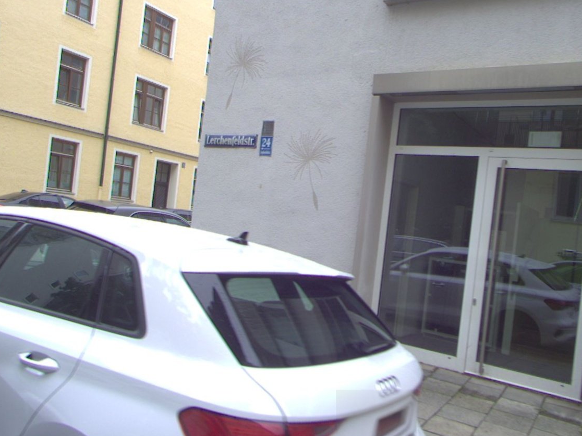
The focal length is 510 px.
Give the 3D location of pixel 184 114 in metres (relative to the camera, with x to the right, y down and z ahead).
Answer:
(-5.17, -4.85, 25.46)

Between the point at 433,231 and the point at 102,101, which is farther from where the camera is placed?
the point at 102,101

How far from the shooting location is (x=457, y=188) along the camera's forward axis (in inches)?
325

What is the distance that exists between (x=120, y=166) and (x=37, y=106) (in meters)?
4.25

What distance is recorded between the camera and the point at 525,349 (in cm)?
637

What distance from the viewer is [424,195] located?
7.09 meters

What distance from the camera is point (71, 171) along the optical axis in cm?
2133

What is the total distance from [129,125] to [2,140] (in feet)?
17.6

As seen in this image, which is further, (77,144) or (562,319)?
(77,144)

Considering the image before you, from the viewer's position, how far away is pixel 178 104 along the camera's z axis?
2508cm

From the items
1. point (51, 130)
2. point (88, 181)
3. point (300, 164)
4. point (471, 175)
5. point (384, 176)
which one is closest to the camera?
point (384, 176)

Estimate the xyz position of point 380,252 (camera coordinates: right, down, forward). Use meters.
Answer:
(1.06, 0.40, 5.97)

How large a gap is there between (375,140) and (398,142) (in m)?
0.41

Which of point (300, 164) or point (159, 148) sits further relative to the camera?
point (159, 148)

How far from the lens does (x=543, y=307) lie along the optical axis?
725 cm

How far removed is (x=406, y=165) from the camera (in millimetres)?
6467

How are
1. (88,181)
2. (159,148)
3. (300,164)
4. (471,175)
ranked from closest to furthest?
(300,164), (471,175), (88,181), (159,148)

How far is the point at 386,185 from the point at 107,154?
1864 centimetres

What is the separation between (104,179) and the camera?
2204 centimetres

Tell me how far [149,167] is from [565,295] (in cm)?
1998

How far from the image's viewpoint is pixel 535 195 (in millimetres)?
17149

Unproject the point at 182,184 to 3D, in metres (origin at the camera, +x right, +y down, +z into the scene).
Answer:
(-5.31, -1.59, 25.73)

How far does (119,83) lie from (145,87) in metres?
1.47
